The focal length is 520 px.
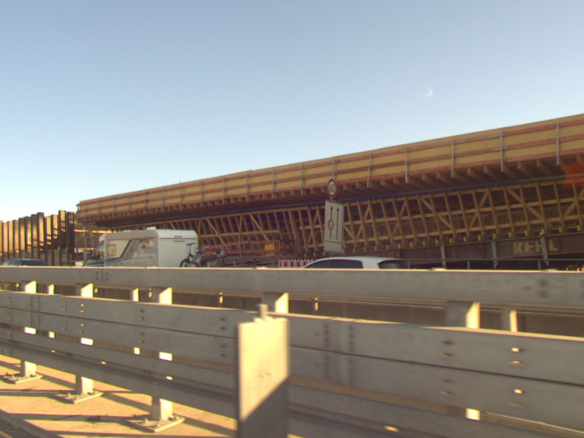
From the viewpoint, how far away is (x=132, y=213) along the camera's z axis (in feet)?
108

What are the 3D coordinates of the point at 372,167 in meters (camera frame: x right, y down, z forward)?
(3.33, -2.08, 21.74)

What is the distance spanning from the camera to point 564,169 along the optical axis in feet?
63.9

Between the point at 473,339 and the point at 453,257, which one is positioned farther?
the point at 453,257

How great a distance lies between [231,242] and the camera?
28678mm

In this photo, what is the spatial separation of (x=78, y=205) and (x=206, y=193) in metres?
14.0

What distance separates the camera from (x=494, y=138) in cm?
1859

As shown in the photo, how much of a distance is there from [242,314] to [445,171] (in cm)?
1209

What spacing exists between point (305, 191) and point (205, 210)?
843cm

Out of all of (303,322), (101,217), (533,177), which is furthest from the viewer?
(101,217)

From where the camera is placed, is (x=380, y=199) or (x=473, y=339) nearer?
(x=473, y=339)

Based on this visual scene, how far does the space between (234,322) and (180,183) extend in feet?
68.6

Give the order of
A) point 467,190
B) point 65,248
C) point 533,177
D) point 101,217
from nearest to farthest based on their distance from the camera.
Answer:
point 533,177 → point 467,190 → point 101,217 → point 65,248

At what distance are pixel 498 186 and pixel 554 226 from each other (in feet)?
8.32

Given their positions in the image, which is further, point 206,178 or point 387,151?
point 206,178

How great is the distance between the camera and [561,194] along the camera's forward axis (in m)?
21.1

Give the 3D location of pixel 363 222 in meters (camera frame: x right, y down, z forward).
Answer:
(3.31, 0.18, 24.37)

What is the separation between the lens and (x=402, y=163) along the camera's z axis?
20.9 metres

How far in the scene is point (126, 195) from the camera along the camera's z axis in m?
33.6

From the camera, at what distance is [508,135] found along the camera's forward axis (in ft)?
60.0

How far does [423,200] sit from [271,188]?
7179 mm

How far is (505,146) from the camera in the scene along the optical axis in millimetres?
18224

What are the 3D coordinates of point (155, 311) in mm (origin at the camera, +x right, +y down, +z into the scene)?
(-3297, 2168, 12417)
